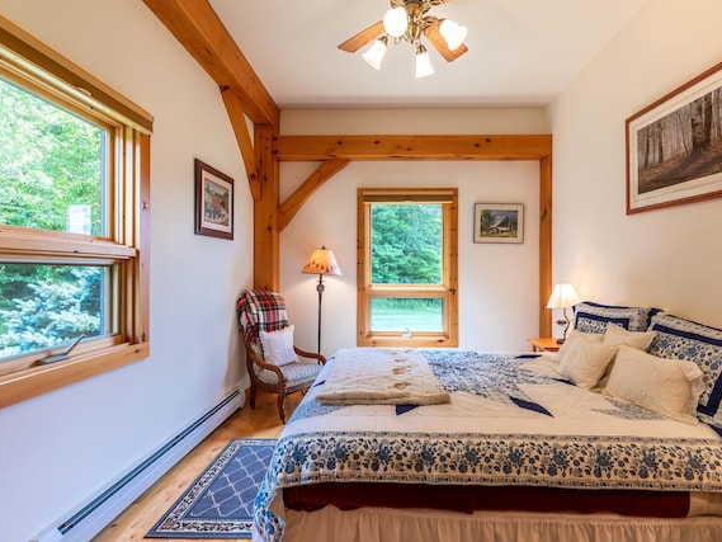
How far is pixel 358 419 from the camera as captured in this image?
144cm

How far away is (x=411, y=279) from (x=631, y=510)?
2.82 m

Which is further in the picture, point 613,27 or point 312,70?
point 312,70

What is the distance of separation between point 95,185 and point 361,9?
1916 mm

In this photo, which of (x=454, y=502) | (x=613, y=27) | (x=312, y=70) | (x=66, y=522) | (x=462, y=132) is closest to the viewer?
(x=454, y=502)

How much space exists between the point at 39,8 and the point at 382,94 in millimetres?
2546

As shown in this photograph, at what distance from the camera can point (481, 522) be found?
4.08 ft

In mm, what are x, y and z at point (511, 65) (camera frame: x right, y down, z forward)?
(1290, -1748, 2810)

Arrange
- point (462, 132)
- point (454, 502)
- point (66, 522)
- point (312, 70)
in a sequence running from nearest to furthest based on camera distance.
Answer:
point (454, 502) → point (66, 522) → point (312, 70) → point (462, 132)

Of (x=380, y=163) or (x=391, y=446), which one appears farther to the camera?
(x=380, y=163)

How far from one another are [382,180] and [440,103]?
0.99 m

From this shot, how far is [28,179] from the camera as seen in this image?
1.43 m

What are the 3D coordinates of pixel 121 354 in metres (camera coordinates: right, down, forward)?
(-1.20, 0.42, 1.76)

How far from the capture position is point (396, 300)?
3.87 metres

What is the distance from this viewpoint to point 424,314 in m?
3.85

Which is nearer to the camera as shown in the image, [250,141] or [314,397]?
[314,397]

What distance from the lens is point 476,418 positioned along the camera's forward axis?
1.43 m

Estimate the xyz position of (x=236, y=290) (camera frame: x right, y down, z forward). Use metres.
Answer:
(-1.14, 0.18, 3.19)

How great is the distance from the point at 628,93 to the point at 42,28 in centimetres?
331

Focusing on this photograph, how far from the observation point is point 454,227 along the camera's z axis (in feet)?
12.2

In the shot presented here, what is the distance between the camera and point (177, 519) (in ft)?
5.78

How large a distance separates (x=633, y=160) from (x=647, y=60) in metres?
0.64

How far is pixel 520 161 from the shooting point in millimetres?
3665
